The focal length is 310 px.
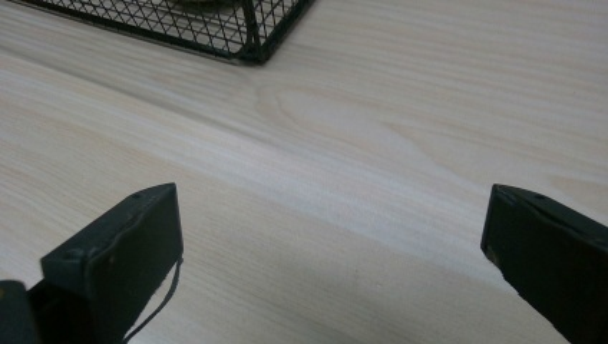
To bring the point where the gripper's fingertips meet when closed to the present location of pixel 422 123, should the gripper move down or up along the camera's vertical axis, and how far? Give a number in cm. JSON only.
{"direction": "up", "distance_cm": 3.4}

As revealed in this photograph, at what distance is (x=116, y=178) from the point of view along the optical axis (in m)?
0.169

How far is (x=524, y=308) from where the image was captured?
12.5cm

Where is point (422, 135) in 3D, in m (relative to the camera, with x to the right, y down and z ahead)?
(0.066, -0.020, 0.173)

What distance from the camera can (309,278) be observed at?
5.35 inches

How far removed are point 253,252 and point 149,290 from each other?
0.074 meters

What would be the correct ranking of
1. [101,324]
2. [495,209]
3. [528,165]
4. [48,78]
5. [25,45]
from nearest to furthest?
[101,324] < [495,209] < [528,165] < [48,78] < [25,45]

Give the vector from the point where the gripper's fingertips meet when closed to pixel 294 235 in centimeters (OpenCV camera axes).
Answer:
(-1.3, 2.4, 3.4)

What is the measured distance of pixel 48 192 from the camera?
0.167 m

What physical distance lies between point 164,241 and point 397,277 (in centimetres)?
9.9

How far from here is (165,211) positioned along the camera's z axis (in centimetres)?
7.6

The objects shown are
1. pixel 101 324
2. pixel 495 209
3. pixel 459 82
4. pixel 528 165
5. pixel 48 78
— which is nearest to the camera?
pixel 101 324

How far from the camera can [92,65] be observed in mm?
222

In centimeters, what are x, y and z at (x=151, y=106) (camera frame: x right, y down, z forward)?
(-9.6, -4.1, 19.7)

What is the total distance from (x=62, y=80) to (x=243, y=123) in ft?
0.458

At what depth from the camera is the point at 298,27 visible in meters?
0.233

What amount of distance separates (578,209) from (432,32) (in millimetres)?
145

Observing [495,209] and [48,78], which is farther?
[48,78]

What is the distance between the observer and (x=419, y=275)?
13.4 cm

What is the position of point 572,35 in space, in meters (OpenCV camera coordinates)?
(0.185, -0.094, 0.212)

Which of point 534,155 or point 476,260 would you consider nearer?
point 476,260

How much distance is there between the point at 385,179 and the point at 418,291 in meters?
0.055

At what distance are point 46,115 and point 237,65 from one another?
126mm

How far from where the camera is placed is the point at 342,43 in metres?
0.220

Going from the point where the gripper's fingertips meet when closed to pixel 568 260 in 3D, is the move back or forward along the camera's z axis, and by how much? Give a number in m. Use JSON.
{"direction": "back", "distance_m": 0.050}

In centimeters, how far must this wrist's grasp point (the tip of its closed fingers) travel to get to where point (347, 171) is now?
5.4

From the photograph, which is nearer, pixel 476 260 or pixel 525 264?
pixel 525 264
